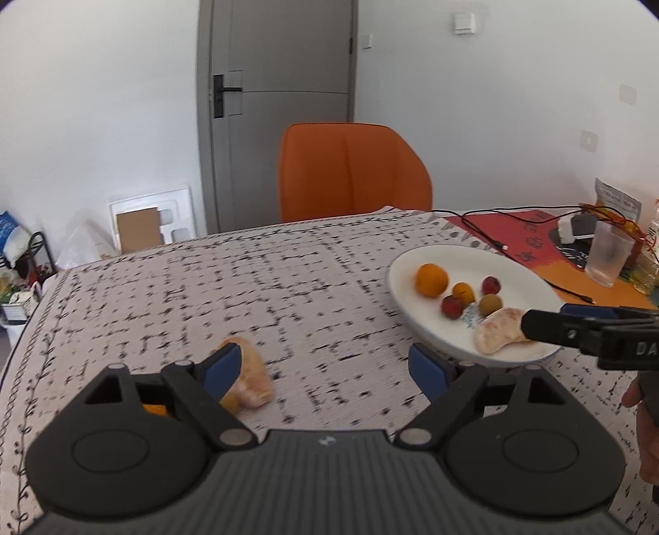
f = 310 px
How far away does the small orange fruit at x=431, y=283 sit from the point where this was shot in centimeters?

31.4 centimetres

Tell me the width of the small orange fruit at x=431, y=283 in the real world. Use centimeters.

3.7 centimetres

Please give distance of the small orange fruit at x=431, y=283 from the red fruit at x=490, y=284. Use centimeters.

8.0 centimetres

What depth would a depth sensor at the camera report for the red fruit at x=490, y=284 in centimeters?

32.2 centimetres

